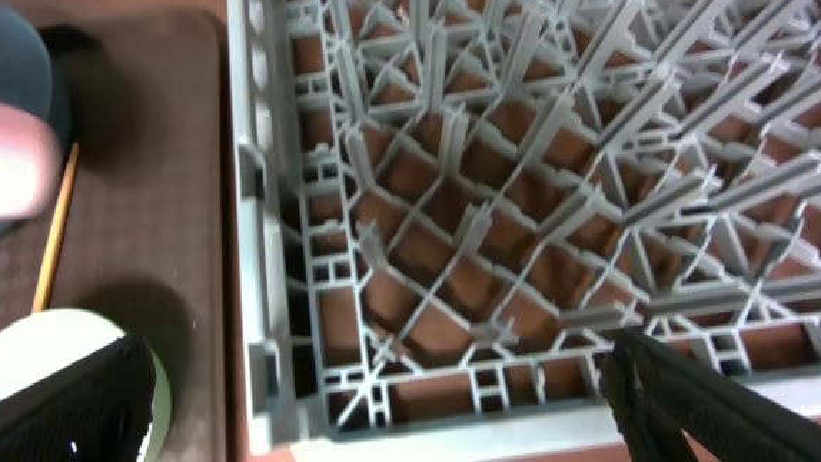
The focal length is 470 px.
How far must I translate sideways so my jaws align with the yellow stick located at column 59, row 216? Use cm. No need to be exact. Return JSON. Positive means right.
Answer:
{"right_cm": -23}
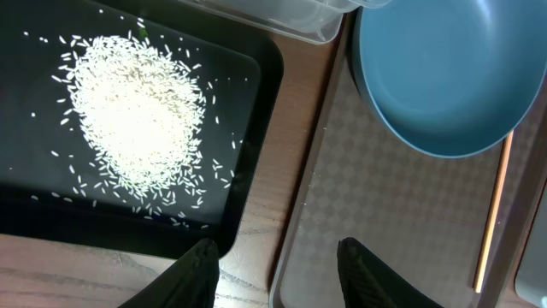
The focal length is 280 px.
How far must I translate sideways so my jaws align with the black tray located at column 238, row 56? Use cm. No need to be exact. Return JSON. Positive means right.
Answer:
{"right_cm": -3}
